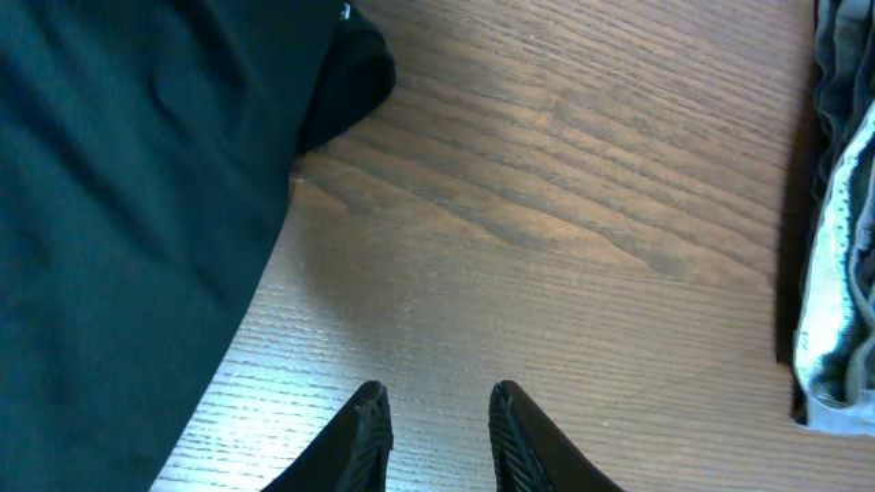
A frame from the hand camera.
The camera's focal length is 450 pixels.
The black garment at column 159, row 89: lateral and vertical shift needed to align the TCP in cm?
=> Left by 10.2cm, up by 5.3cm
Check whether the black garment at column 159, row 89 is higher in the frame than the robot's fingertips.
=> Yes
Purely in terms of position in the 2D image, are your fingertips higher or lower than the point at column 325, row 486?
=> Higher
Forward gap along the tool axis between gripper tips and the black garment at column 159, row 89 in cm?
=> Approx. 9.8cm
